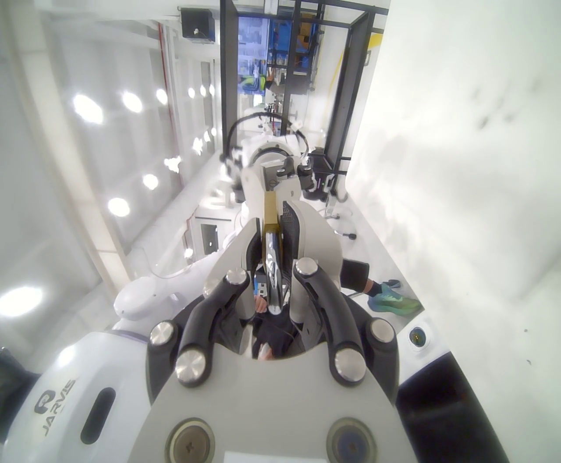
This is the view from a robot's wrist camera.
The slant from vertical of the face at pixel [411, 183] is 90 degrees.
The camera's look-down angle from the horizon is 3 degrees.
